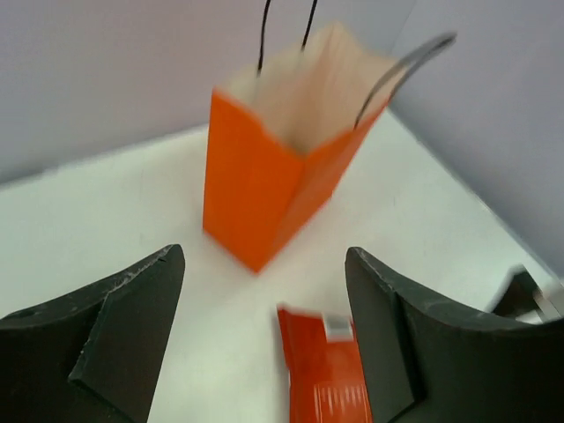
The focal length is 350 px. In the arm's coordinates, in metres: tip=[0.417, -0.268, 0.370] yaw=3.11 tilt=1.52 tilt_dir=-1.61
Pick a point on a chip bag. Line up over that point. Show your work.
Chip bag: pixel (328, 388)
Where the gripper would land: (216, 391)
Error right in the picture ≈ 0.116 m
Error up in the picture ≈ -0.005 m
Picture right, in the arm's axes = (cos(yaw), sin(yaw)) = (cos(3.11), sin(3.11)) = (-1.000, 0.032)
Picture up, in the arm's axes = (-sin(yaw), cos(yaw)) = (-0.032, -1.000)
Move = error right · picture right + error up · picture up = 0.116 · (-1.000, 0.032) + (-0.005) · (-0.032, -1.000) = (-0.116, 0.009) m
Target = tip + move = (0.417, -0.268) + (-0.116, 0.009) = (0.301, -0.259) m
Length of the move = √((-0.116)² + 0.009²) = 0.116 m
Lined up to begin with (within 0.02 m)? 0.116 ≥ 0.02, so no
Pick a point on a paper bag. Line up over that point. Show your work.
Paper bag: pixel (291, 121)
Where the gripper would land: (216, 391)
Error right in the picture ≈ 0.061 m
Error up in the picture ≈ 0.322 m
Picture right, in the arm's axes = (cos(yaw), sin(yaw)) = (cos(3.11), sin(3.11)) = (-1.000, 0.032)
Picture up, in the arm's axes = (-sin(yaw), cos(yaw)) = (-0.032, -1.000)
Move = error right · picture right + error up · picture up = 0.061 · (-1.000, 0.032) + 0.322 · (-0.032, -1.000) = (-0.071, -0.320) m
Target = tip + move = (0.417, -0.268) + (-0.071, -0.320) = (0.346, -0.588) m
Length of the move = √((-0.071)² + (-0.320)²) = 0.328 m
Lined up to begin with (within 0.02 m)? 0.328 ≥ 0.02, so no
